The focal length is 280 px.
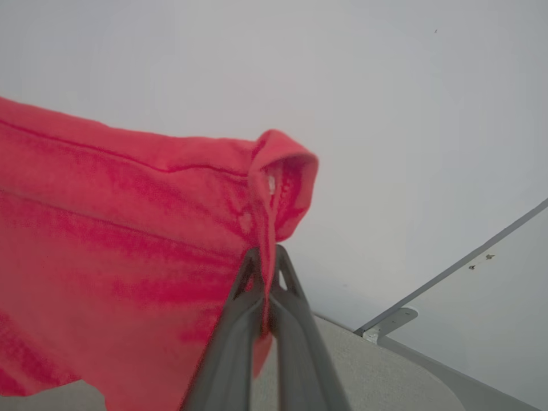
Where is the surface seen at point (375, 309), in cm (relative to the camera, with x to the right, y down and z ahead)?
(20.9, 21.4, 59.2)

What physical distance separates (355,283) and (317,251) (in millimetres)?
109

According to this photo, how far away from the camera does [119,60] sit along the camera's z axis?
35.0cm

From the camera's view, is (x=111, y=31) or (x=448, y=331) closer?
(x=111, y=31)

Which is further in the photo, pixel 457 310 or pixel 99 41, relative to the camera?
pixel 457 310

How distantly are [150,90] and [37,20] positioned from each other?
0.554 feet

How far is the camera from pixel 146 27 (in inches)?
12.45

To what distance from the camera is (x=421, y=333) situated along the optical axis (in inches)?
25.37

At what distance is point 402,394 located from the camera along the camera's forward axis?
409mm

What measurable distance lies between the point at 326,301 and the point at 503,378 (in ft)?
1.791

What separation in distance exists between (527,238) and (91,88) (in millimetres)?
702

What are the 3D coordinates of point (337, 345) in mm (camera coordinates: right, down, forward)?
(94, 211, 429)

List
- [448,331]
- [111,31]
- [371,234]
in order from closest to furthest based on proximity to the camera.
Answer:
[111,31] < [371,234] < [448,331]

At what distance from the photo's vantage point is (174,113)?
1.266 feet

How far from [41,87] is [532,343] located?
1.059m

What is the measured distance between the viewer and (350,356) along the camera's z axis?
0.424m

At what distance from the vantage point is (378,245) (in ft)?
1.551

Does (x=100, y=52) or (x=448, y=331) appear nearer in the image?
(x=100, y=52)

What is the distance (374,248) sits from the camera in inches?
18.91

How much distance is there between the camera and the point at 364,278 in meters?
0.538

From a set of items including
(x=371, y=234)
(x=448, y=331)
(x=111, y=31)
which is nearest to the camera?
(x=111, y=31)

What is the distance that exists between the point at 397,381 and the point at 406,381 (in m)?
0.018

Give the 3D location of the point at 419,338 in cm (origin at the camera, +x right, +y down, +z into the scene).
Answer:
(32.4, 29.7, 64.1)
